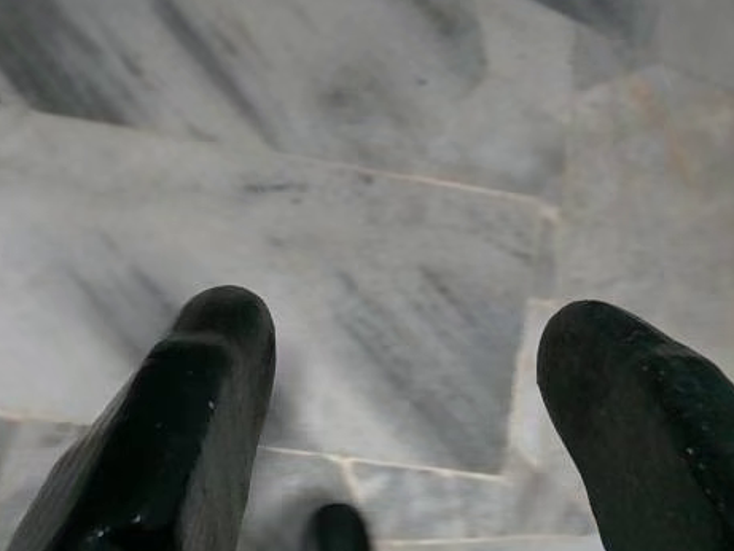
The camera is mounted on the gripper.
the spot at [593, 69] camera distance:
84 cm
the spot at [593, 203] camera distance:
78 cm
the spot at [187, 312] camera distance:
9 cm
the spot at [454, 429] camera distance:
68 cm
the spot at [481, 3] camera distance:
84 cm
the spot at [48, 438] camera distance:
61 cm
